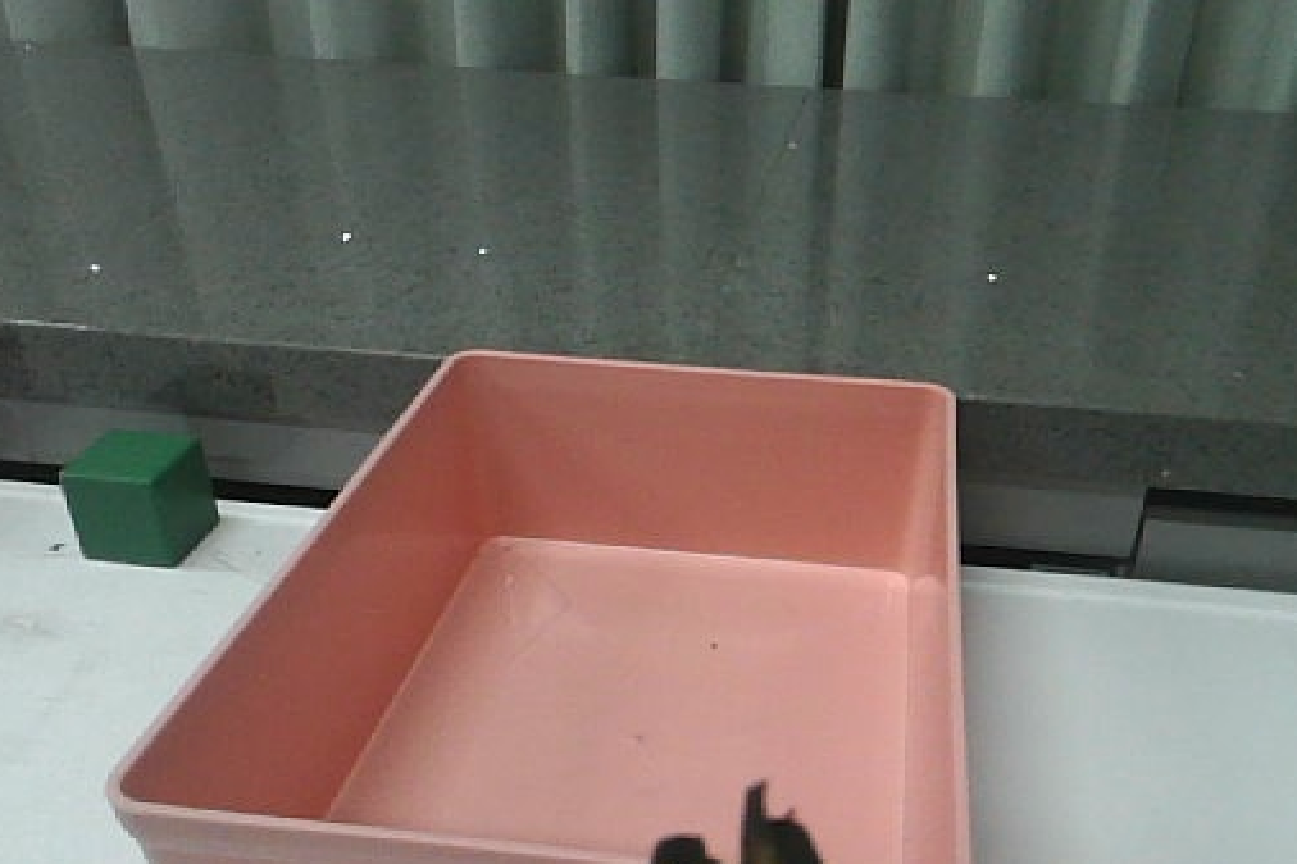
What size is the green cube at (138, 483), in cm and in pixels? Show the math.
Physical size: about 6.6 cm
Opposite edges: (138, 432), (138, 562)
Apparent size = 562 - 432 = 130 px
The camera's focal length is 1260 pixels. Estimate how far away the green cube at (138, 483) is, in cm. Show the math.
Depth = focal length * physical size / apparent size = 1260 * 6.6 / 130 = 64.0 cm
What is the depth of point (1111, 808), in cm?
49.6
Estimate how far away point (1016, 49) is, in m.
1.09
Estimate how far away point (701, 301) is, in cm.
69.0
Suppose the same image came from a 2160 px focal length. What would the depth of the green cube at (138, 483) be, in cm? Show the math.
Depth = focal length * physical size / apparent size = 2160 * 6.6 / 130 = 109.7 cm
